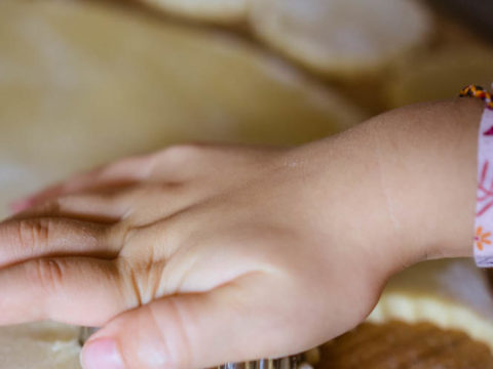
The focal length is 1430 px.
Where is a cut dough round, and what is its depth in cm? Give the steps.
Pixel: (342, 21)
Edges: (252, 21), (430, 23)
Size in pixels = √((430 − 252)² + (23 − 21)²) = 178 px
Physical size ≈ 6.3 cm
Distance = focal length × physical size / size in pixels = 1430 × 6.3 / 178 = 50.6 cm
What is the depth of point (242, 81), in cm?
47.4
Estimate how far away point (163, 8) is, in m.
0.521
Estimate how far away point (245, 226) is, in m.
0.340
